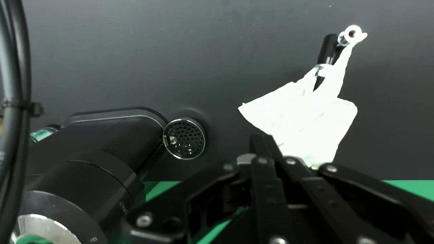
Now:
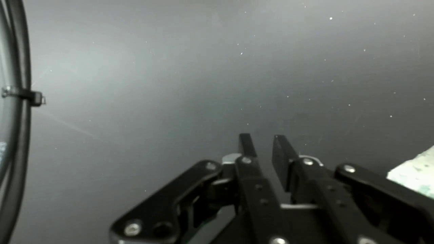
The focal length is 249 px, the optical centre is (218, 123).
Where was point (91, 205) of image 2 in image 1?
[88, 37]
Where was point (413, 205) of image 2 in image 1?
on the gripper
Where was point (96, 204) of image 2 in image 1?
[92, 37]
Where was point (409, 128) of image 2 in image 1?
[339, 22]
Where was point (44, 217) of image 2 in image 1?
[52, 40]
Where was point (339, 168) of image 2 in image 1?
on the gripper
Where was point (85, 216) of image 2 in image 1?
[83, 46]
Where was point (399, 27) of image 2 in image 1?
out of view
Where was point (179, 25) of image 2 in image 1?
out of view
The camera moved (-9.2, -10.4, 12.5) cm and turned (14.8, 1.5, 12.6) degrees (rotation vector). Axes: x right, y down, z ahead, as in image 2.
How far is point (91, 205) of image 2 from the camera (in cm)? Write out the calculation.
Match in image 1: (88, 37)
Lens distortion: small
Without the rotation = (88, 37) rotated by (-14.8, -1.5, -12.6) degrees = (76, 133)
Disparity in y = 133 - 205 = -72 px
Pixels from centre = 133 - 123 = 10 px
Depth = (focal length * move down - pixels from centre * move ahead) / disparity = (249 * (-10.4) - 10 * 12.5) / (-72) = (-2589.6 - 125) / (-72) = -2714.6 / (-72) = 37.7 cm
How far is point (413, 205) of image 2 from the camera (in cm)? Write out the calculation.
Match in image 1: it moves with the camera, so can't triangulate
Depth by eye ≈ 9.5 cm
